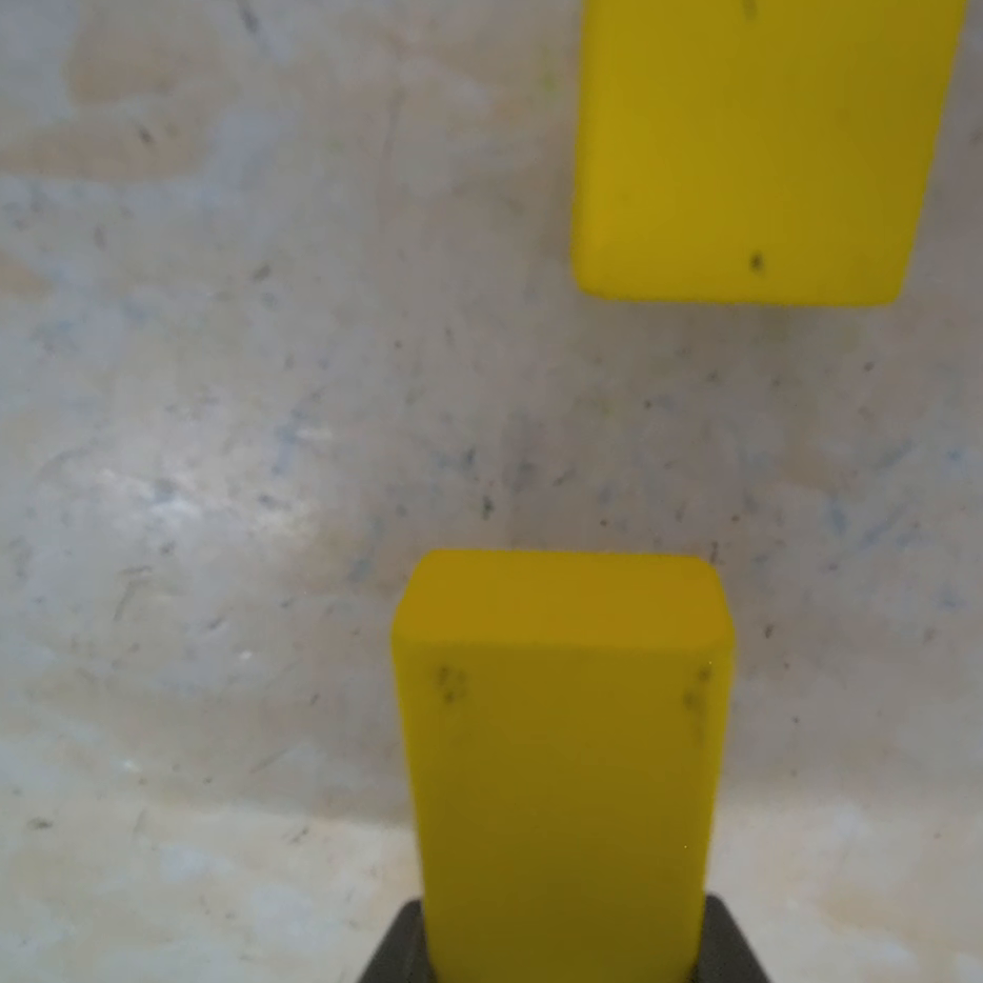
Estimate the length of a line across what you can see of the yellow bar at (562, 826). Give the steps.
Physical span ≈ 2.8 cm
Edges: (417, 826), (709, 826)
Span in pixels = 709 − 417 = 292 px
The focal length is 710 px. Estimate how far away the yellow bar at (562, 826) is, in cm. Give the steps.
Distance = focal length × physical span ÷ span in pixels = 710 × 2.8 ÷ 292 = 6.8 cm
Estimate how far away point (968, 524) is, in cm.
8.9
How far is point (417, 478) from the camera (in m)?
0.081
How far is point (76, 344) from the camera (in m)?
0.072
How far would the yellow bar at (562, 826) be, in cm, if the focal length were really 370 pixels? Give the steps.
Distance = focal length × physical span ÷ span in pixels = 370 × 2.8 ÷ 292 = 3.5 cm
